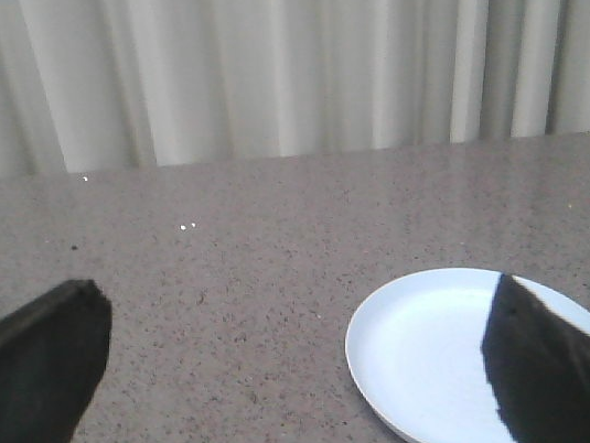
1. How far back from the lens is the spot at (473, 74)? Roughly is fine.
About 707 mm
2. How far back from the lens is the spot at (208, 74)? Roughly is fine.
About 713 mm
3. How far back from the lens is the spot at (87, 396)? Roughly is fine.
About 94 mm
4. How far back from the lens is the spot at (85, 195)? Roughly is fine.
About 691 mm
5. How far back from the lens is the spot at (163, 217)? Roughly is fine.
About 623 mm
